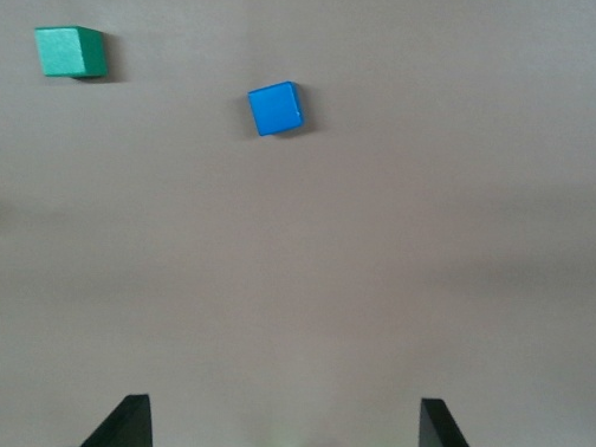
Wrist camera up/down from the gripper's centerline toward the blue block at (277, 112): Up.
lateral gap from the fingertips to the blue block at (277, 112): Left 3.4 cm.
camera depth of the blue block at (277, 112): 50.4 cm.
